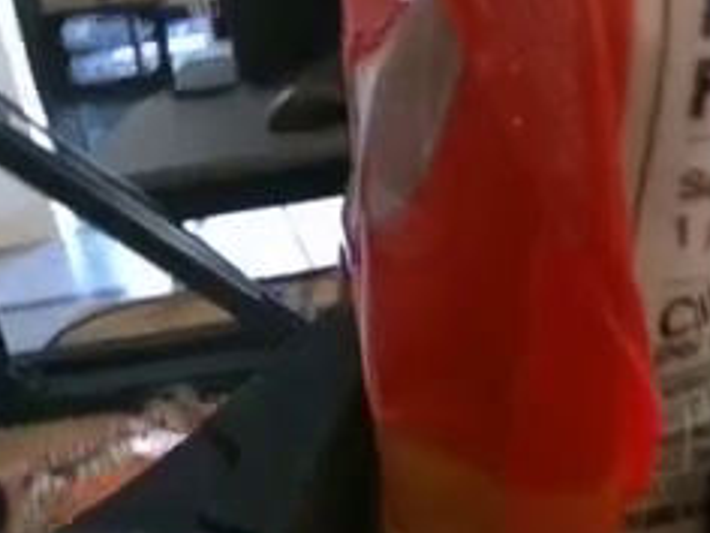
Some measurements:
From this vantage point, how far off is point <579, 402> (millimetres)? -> 73
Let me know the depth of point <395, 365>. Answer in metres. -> 0.078
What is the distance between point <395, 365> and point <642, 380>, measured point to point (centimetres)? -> 1.9
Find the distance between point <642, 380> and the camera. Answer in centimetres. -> 7.3
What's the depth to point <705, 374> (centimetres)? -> 7.7
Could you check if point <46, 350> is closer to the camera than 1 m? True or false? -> True.
